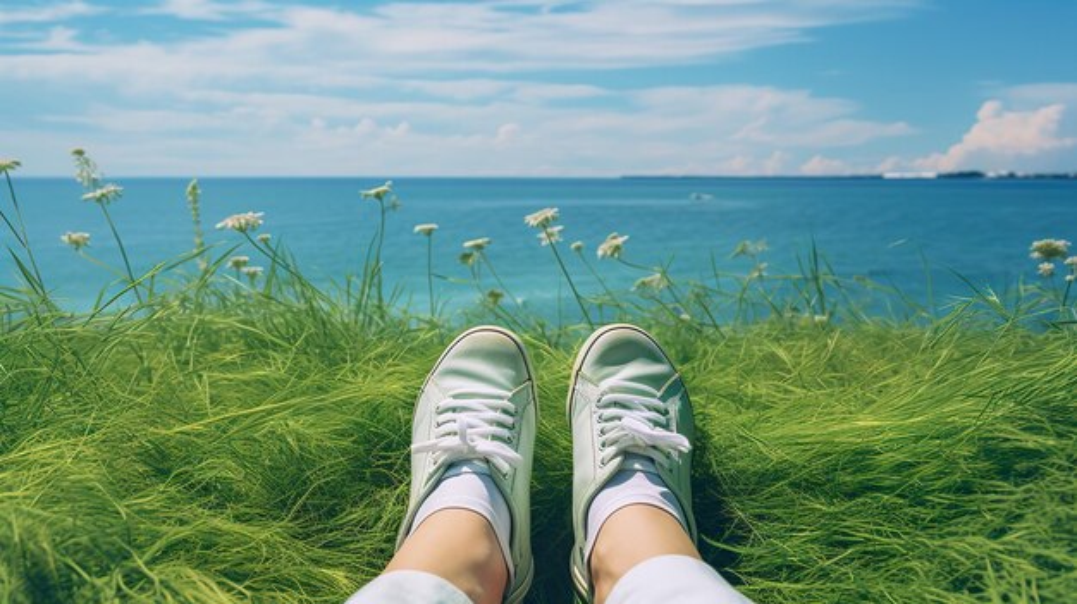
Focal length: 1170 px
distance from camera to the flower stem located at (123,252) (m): 1.86
